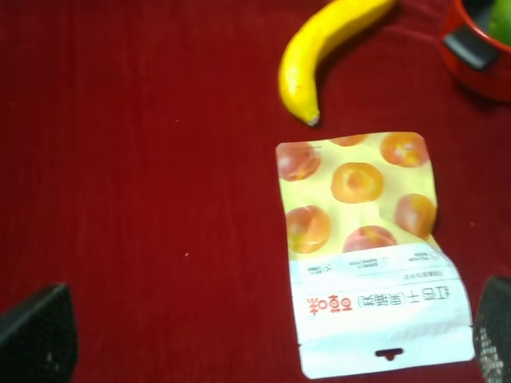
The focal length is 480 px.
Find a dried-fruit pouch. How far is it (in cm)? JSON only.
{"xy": [380, 301], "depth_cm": 38.1}
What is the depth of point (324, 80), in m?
0.490
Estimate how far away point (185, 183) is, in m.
0.441
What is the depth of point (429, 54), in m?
0.505
